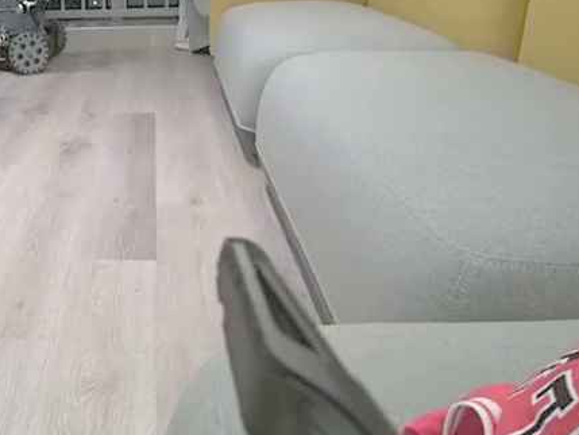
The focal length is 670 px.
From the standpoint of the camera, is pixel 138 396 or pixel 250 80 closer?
pixel 138 396

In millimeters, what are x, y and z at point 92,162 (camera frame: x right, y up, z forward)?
(-559, 152, 1908)

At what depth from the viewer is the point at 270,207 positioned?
66.61 inches

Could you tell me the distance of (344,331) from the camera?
58.2 centimetres

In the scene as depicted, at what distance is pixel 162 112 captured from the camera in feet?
7.90

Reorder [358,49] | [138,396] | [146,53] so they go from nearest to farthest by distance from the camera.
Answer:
[138,396] < [358,49] < [146,53]

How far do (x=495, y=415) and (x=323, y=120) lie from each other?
92.6 centimetres

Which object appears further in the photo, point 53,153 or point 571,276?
point 53,153

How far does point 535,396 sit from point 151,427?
711mm

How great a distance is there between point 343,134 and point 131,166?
897 millimetres

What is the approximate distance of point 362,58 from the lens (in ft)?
5.16

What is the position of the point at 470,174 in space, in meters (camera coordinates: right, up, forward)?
(0.214, 0.055, 0.936)

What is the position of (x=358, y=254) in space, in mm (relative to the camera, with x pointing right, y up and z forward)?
(83, -48, 954)

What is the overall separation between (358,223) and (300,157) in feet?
1.17

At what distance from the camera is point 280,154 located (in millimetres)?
1506

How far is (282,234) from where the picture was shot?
61.88 inches

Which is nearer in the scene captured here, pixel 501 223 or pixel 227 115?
pixel 501 223

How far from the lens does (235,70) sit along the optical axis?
206.3 centimetres

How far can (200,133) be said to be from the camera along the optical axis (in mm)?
2208

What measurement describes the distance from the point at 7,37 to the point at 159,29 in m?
0.96

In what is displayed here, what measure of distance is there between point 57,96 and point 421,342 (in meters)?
2.33

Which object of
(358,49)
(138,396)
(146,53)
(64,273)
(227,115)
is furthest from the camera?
(146,53)

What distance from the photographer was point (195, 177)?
183.2 centimetres
